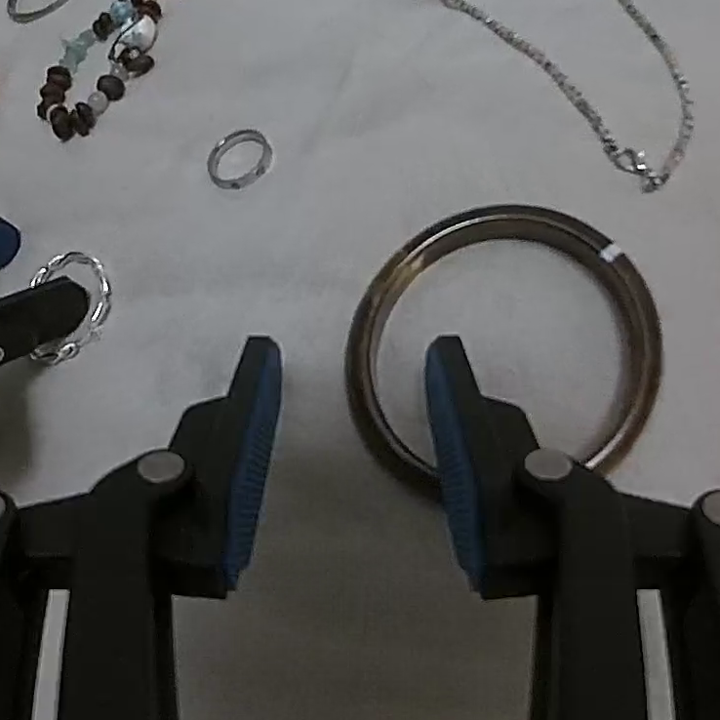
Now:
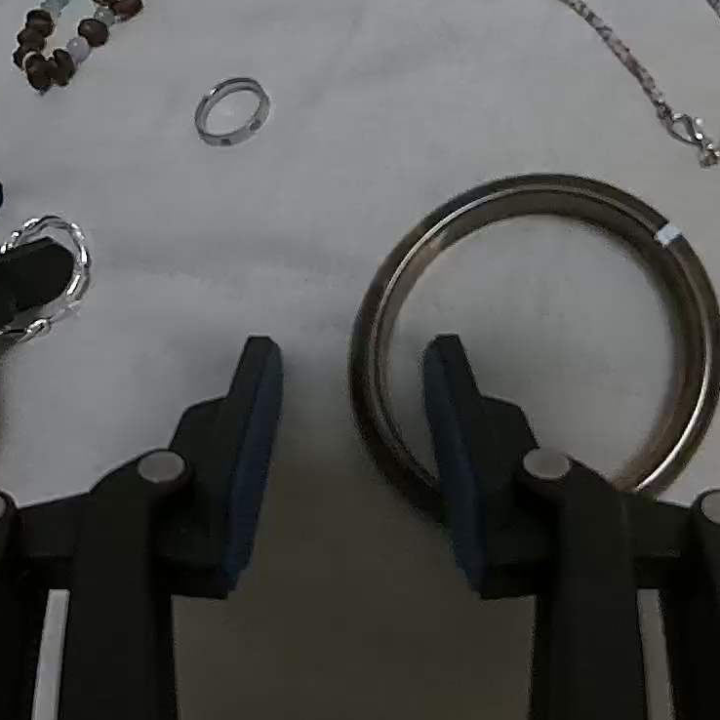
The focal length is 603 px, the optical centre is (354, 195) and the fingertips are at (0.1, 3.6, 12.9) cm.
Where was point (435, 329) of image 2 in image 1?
[430, 332]
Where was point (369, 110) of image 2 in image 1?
[357, 155]
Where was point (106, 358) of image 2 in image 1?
[132, 372]
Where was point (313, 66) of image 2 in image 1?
[308, 117]
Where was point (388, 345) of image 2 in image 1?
[377, 351]
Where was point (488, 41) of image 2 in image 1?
[458, 91]
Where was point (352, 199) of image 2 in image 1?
[344, 231]
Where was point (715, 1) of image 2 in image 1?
[659, 42]
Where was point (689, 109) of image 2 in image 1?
[632, 143]
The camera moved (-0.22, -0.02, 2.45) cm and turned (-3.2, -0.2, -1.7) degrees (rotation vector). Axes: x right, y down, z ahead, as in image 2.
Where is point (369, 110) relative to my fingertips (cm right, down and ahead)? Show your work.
Same point in image 1: (357, 155)
Lens distortion: small
Corrected for the turn = (357, 155) rotated by (3.2, 0.2, 1.7) degrees = (361, 121)
Parallax in y = 121 − 110 = 11 px
Pixels from centre = 121 − 195 = -74 px
Depth = (focal length × move down − pixels from centre × move ahead) / parallax = (603 × (-0.02) − (-74) × 2.45) / 11 = (-12.06 − (-181.3)) / 11 = 169.24 / 11 = 15.4 cm
Right of the camera = (x − centre x) × depth / focal length = (369 − 354) × 15.4 / 603 = 0.4 cm
Down from the camera = (y − centre y) × depth / focal length = (110 − 195) × 15.4 / 603 = -2.2 cm
Offset = (right, down, depth) − fingertips = (0.4, -2.2, 15.4) − (0.1, 3.6, 12.9) = (0.3, -5.8, 2.5) cm
Between the fingers? no
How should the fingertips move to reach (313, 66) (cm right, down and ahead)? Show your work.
Same point in image 1: (308, 117)
Lens distortion: too large to triangulate
Depth by eye ≈ 15.7 cm
Right of the camera = (x − centre x) × depth / focal length = (313 − 354) × 15.7 / 603 = -1.1 cm
Down from the camera = (y − centre y) × depth / focal length = (66 − 195) × 15.7 / 603 = -3.4 cm
Offset = (right, down, depth) − fingertips = (-1.1, -3.4, 15.7) − (0.1, 3.6, 12.9) = (-1.2, -7.0, 2.8) cm
Between the fingers? no
